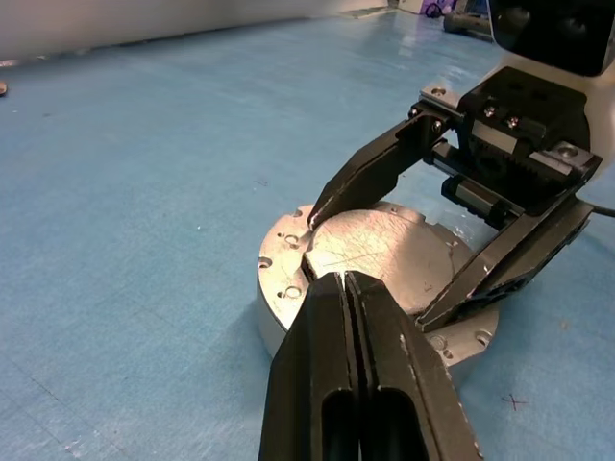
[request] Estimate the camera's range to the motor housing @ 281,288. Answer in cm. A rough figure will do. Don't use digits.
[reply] thirteen centimetres
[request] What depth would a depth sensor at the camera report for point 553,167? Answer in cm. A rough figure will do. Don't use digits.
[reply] thirteen centimetres
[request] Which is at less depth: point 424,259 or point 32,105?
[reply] point 424,259
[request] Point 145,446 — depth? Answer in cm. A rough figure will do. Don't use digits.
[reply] twelve centimetres
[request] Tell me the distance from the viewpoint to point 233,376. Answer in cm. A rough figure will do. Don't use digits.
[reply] fourteen centimetres
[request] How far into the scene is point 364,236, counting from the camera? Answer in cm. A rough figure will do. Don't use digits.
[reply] fifteen centimetres
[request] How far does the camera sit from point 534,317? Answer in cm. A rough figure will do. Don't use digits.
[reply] eighteen centimetres
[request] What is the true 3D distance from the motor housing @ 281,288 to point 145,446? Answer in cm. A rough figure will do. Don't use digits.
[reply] seven centimetres
